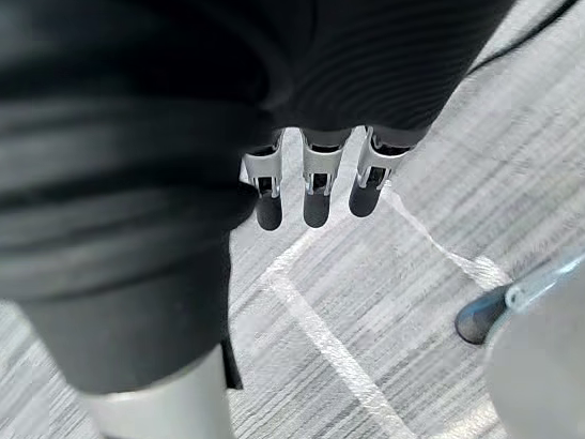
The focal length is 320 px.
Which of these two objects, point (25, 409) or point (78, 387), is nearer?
point (78, 387)

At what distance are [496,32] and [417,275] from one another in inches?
16.37

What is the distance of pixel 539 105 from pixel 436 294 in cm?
32.9

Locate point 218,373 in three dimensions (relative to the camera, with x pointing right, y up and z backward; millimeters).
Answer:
(-15, -31, -64)

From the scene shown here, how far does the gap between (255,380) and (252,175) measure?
541mm

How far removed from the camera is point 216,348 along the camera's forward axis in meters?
0.06

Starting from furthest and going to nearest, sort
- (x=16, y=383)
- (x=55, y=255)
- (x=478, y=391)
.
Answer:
1. (x=16, y=383)
2. (x=478, y=391)
3. (x=55, y=255)

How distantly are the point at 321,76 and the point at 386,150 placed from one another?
0.07 metres

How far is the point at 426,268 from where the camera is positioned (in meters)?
0.51

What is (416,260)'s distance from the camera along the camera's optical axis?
0.51m

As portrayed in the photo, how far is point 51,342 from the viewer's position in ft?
0.17

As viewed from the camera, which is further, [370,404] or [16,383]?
[16,383]

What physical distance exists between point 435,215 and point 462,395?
27.5cm

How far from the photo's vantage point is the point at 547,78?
50.1cm

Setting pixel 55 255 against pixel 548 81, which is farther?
pixel 548 81

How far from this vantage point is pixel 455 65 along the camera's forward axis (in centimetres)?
7.2

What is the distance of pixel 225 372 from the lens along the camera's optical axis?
2.75 inches

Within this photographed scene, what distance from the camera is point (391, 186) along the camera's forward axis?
0.55 meters

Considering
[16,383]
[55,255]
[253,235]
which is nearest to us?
[55,255]

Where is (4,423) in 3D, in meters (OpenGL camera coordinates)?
(-0.820, -0.580, -0.870)

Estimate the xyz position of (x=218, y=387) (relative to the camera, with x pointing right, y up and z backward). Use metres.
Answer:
(-0.015, -0.034, -0.064)

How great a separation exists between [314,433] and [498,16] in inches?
24.13

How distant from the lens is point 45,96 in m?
0.04
